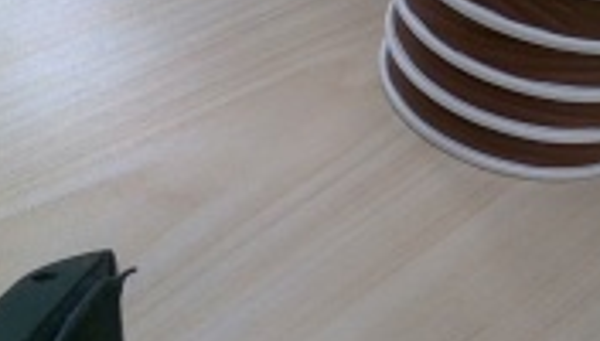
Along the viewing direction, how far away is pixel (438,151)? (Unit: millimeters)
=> Depth: 217 millimeters.
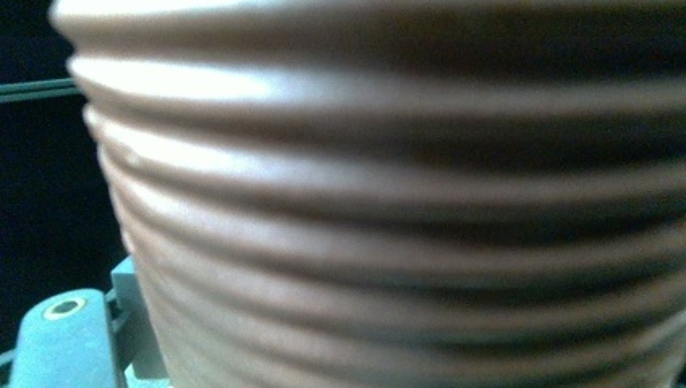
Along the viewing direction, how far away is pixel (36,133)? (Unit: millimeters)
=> Depth: 902 millimeters.
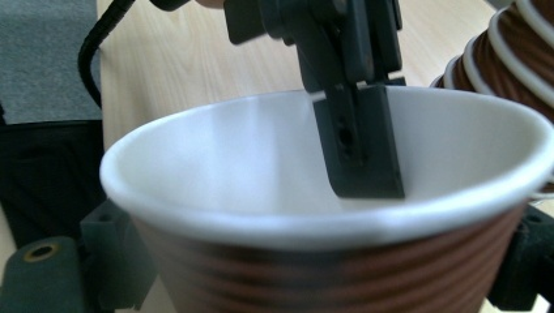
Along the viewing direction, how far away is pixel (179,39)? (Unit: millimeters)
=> Depth: 279 millimeters.
